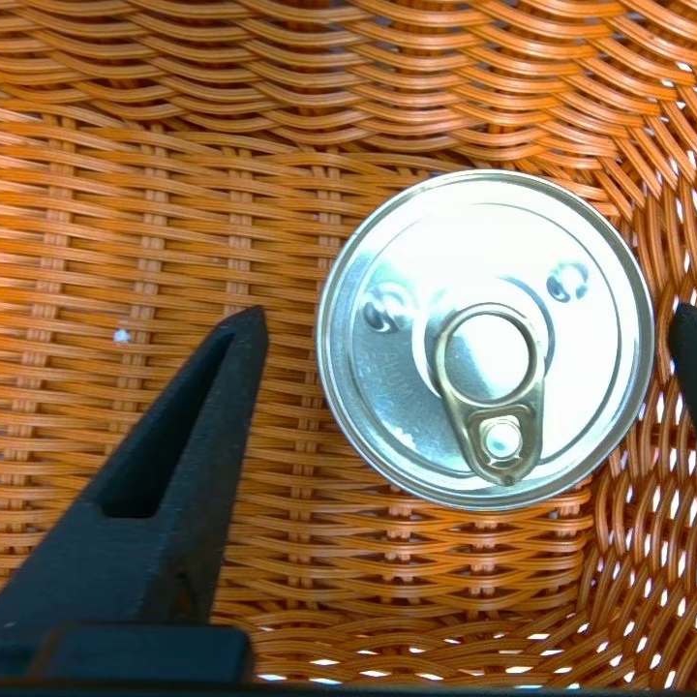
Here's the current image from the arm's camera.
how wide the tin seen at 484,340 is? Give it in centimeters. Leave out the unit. 6.5
